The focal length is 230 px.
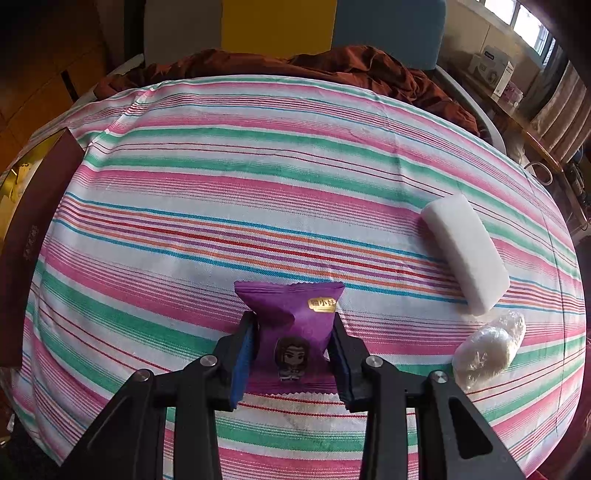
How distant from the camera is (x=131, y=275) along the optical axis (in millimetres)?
128

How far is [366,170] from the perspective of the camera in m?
0.180

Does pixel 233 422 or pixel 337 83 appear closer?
pixel 233 422

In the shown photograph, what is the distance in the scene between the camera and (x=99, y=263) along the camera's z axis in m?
0.128

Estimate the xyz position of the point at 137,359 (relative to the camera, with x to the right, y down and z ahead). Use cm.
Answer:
(-9.4, 6.3, 10.7)

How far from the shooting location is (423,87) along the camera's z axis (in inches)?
13.76

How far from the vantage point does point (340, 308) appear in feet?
0.432

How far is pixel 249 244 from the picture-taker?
14.5 cm

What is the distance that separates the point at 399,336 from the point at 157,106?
1.195 ft

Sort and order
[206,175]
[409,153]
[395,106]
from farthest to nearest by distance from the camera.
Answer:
1. [395,106]
2. [409,153]
3. [206,175]

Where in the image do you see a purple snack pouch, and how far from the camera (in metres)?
(292, 325), 0.096 metres

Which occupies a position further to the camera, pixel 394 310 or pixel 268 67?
pixel 268 67

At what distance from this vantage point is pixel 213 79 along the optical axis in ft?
0.801

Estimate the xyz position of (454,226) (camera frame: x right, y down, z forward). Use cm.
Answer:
(12.8, -2.5, 14.2)

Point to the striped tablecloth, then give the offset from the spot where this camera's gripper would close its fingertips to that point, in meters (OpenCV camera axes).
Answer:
(222, 207), offset (-0.050, -0.072, 0.025)

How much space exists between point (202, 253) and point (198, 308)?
37 mm

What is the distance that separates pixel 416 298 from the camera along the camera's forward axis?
0.137 metres

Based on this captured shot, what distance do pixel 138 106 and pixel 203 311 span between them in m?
0.324

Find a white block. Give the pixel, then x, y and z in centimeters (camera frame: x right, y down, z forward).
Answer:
[465, 251], at (13.2, -0.5, 13.4)

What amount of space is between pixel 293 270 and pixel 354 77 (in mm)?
387
